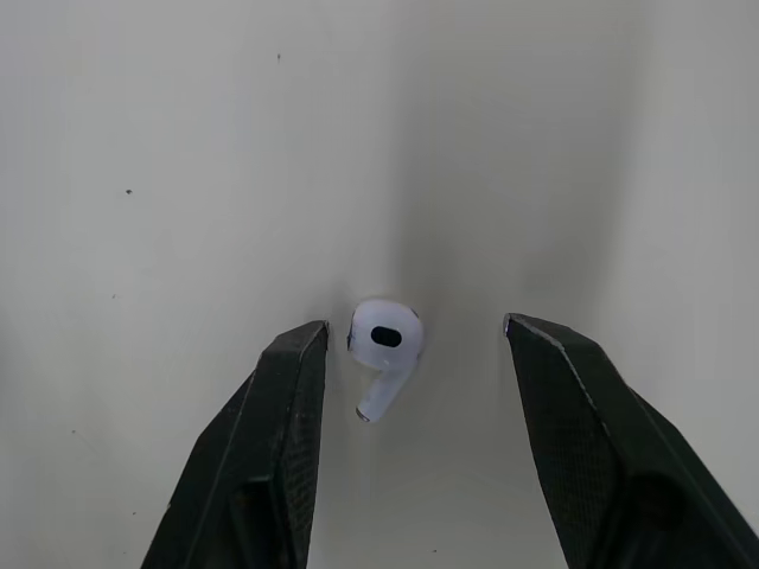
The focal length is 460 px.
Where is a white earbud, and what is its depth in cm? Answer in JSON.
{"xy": [386, 338], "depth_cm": 10.2}
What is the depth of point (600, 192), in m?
0.097
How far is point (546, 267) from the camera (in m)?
0.101
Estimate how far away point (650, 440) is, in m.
0.062
